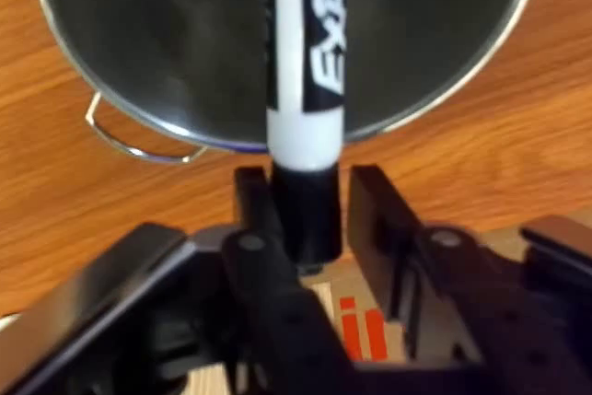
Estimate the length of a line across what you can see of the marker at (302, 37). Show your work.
Real span: about 1.5 cm
Edge pixels: (269, 38), (346, 37)
Span in pixels = sqrt((346 - 269)^2 + (38 - 37)^2) = 77 px
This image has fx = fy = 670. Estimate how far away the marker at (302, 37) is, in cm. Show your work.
Depth = focal length * real span / span in pixels = 670 * 1.5 / 77 = 13.1 cm
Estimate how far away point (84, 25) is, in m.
0.16
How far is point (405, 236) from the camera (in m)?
0.13
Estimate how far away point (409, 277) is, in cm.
12.8
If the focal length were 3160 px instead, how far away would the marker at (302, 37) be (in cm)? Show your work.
Depth = focal length * real span / span in pixels = 3160 * 1.5 / 77 = 61.6 cm
